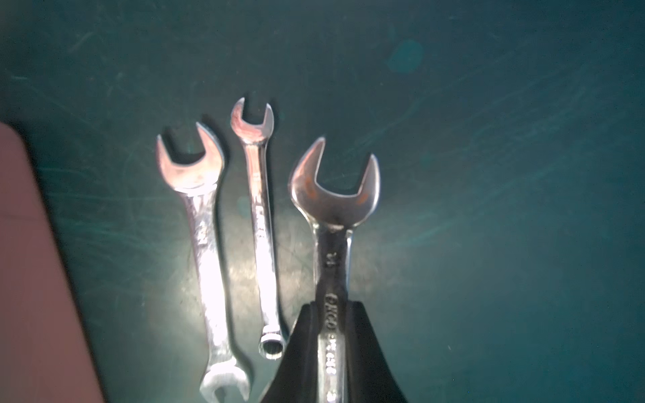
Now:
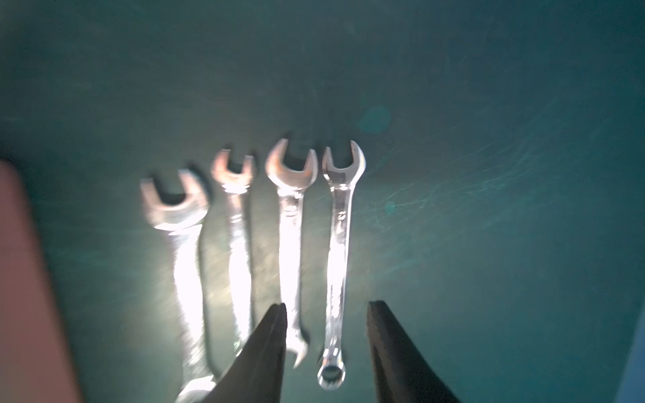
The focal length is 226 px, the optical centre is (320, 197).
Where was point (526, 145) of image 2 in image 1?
[582, 78]
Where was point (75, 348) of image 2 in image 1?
[93, 330]
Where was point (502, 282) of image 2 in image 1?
[556, 243]
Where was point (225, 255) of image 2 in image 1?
[246, 221]
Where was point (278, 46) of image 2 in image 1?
out of view
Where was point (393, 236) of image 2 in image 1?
[431, 193]
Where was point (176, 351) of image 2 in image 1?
[198, 331]
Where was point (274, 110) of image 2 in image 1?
[293, 52]
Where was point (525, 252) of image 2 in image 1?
[583, 206]
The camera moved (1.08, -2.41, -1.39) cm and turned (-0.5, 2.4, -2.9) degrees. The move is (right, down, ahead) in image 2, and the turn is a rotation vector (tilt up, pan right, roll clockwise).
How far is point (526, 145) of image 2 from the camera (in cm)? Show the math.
In image 1: (582, 78)
Lens distortion: small, but non-square pixels can throw off triangulation
Depth ≈ 14.2 cm
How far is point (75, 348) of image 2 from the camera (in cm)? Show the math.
In image 1: (93, 330)
Lens distortion: small, but non-square pixels can throw off triangulation
Depth ≈ 14.5 cm
